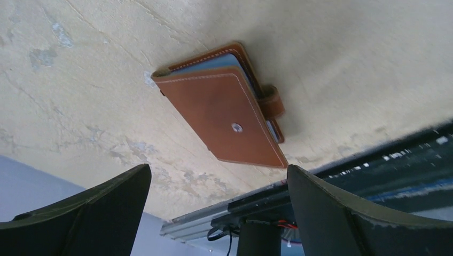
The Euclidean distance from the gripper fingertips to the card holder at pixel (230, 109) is 0.04 meters.
